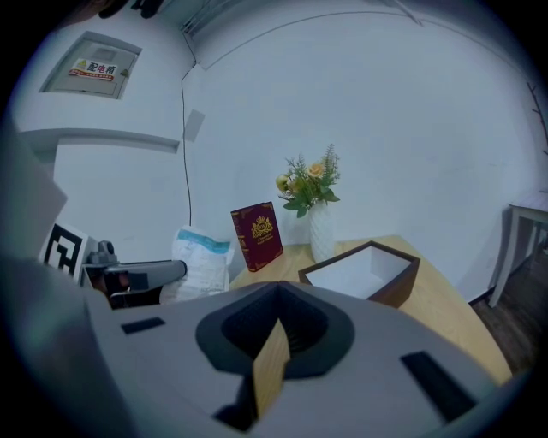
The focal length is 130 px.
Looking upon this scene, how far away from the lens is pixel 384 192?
0.412 meters

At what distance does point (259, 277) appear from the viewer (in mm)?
395

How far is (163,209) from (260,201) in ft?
1.808

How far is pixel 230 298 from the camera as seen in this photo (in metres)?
0.070

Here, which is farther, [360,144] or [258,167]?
[258,167]

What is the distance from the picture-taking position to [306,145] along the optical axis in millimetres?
485

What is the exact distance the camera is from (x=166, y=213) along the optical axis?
594 mm

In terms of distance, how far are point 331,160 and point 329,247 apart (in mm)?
238

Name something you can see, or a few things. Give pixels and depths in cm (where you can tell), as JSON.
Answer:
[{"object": "packet", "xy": [201, 256], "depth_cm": 17.7}, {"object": "box", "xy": [390, 287]}]

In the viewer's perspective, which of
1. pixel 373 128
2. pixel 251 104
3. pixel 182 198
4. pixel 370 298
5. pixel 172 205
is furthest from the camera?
pixel 182 198

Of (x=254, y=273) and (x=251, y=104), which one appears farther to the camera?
(x=251, y=104)

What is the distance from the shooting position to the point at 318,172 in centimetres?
28.4

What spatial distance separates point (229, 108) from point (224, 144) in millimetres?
220

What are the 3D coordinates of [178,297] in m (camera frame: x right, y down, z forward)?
(-0.142, 0.114, 0.143)

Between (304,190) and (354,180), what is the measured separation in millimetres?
266

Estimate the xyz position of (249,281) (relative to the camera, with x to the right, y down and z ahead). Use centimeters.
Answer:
(-8.7, 20.1, 38.7)

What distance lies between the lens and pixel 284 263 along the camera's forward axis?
0.446 m

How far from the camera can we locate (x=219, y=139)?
2.061 ft
